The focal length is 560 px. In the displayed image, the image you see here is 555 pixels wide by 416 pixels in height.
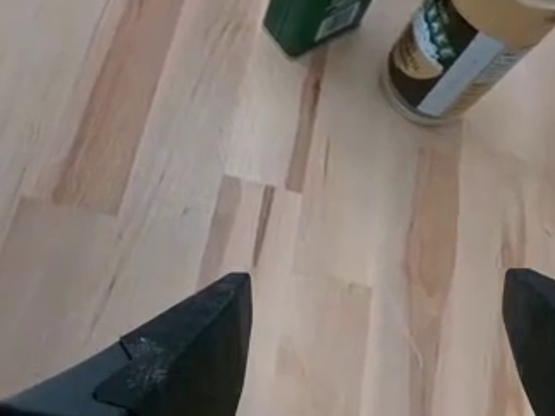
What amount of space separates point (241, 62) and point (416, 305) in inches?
6.52

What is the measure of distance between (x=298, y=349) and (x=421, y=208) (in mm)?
106

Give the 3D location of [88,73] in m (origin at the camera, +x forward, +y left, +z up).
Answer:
(0.296, 0.098, 0.070)

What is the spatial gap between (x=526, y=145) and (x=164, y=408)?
0.33 m

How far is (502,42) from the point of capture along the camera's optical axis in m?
0.26

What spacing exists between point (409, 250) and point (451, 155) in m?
0.07

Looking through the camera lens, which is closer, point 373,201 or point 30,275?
point 30,275

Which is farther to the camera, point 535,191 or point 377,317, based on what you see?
point 535,191

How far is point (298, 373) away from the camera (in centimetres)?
26.7

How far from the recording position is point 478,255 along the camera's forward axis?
30.8cm

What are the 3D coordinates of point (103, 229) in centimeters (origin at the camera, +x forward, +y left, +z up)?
(27.1, 8.2, -1.0)

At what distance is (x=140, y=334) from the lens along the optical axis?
0.08 m

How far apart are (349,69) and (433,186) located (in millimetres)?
86

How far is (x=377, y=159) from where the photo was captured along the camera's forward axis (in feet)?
1.03

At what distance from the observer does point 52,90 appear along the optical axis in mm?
289

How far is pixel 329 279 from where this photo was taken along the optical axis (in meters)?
0.29

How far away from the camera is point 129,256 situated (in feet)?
0.89

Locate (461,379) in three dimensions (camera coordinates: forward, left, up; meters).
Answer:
(0.282, -0.095, -0.088)

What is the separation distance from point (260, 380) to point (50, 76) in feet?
0.61

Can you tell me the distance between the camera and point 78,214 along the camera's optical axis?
27.1 centimetres
